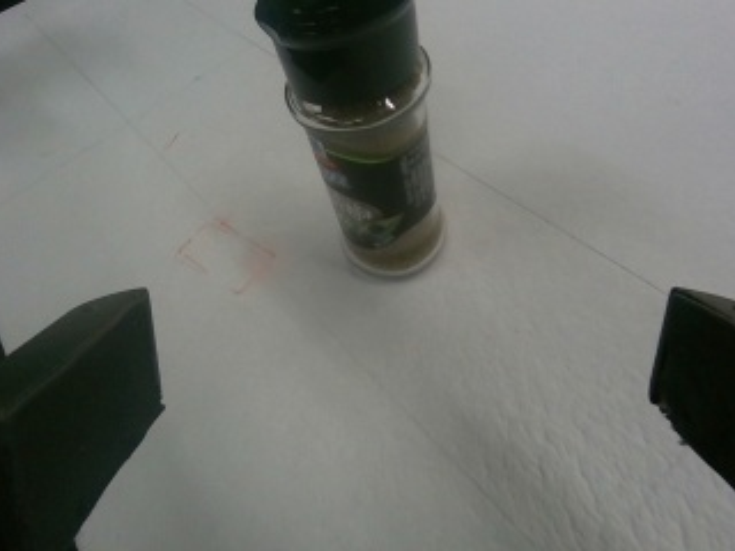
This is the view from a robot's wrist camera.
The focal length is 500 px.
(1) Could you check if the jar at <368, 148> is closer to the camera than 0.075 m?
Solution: no
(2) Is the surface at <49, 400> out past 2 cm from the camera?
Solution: yes
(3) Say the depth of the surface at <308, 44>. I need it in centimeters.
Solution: 11.6 cm
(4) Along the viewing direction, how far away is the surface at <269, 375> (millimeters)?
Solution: 183 mm
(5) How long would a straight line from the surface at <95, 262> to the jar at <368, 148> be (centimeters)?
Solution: 16.0 cm
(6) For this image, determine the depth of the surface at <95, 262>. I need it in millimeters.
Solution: 231 mm
